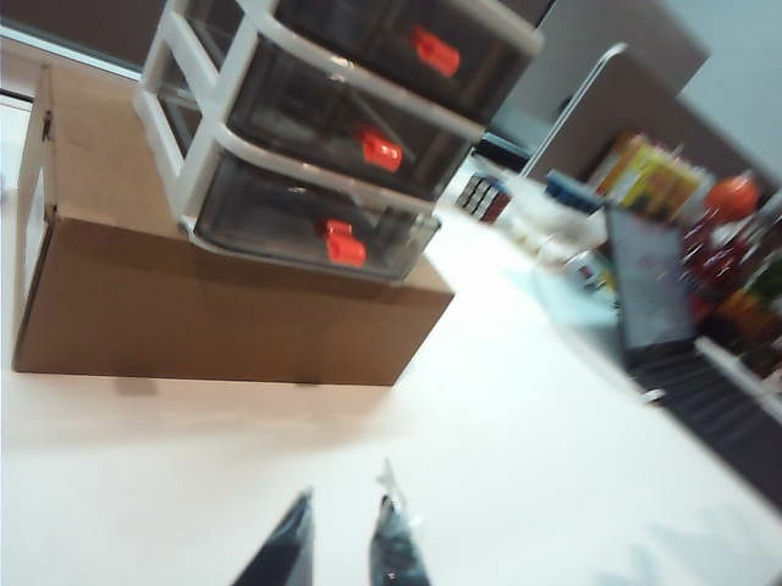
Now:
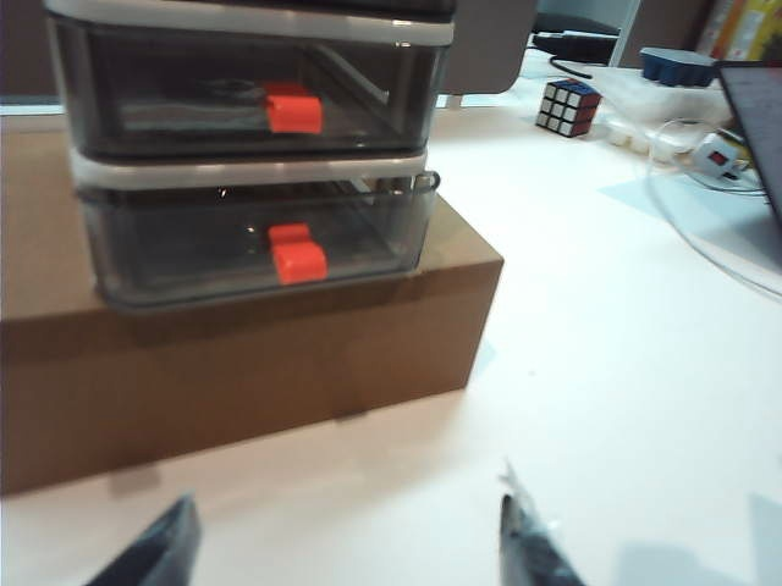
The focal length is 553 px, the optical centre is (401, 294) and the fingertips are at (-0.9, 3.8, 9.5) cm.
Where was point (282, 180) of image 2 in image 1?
[349, 191]
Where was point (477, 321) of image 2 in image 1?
[420, 336]
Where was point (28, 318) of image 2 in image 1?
[133, 229]
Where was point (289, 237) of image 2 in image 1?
[340, 231]
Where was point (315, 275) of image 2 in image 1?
[355, 263]
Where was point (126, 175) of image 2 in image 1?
[258, 154]
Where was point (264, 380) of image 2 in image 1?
[263, 334]
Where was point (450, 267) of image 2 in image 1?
[420, 289]
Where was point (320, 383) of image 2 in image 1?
[298, 350]
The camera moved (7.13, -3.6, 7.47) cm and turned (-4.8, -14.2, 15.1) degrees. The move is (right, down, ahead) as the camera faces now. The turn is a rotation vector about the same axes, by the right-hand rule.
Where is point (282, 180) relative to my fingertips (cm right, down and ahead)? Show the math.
In image 1: (349, 191)
Lens distortion: small
With the camera's turn undone = (349, 191) rotated by (4.8, 14.2, -15.1) degrees = (454, 142)
Disparity in x = 454 - 282 = 172 px
Pixels from centre = 454 - 401 = 53 px
Depth = (focal length * move right - pixels from centre * move ahead) / disparity = (553 * 7.13 - 53 * 7.47) / 172 = (3942.89 - 395.91) / 172 = 3546.98 / 172 = 20.6 cm
Right of the camera = (x - centre x) * depth / focal length = (282 - 401) * 20.6 / 553 = -4.4 cm
Down from the camera = (y - centre y) * depth / focal length = (180 - 294) * 20.6 / 553 = -4.2 cm
Offset = (right, down, depth) - fingertips = (-4.4, -4.2, 20.6) - (-0.9, 3.8, 9.5) = (-3.5, -8.0, 11.1) cm
Between the fingers? no
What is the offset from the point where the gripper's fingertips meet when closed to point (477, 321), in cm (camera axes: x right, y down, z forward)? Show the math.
In image 1: (420, 336)
Lens distortion: small
With the camera's turn undone = (420, 336) rotated by (4.8, 14.2, -15.1) degrees = (564, 265)
Disparity in x = 564 - 477 = 87 px
Pixels from centre = 564 - 401 = 163 px
Depth = (focal length * move right - pixels from centre * move ahead) / disparity = (553 * 7.13 - 163 * 7.47) / 87 = (3942.89 - 1217.61) / 87 = 2725.28 / 87 = 31.3 cm
Right of the camera = (x - centre x) * depth / focal length = (477 - 401) * 31.3 / 553 = 4.3 cm
Down from the camera = (y - centre y) * depth / focal length = (321 - 294) * 31.3 / 553 = 1.5 cm
Offset = (right, down, depth) - fingertips = (4.3, 1.5, 31.3) - (-0.9, 3.8, 9.5) = (5.2, -2.3, 21.8) cm
Between the fingers? no
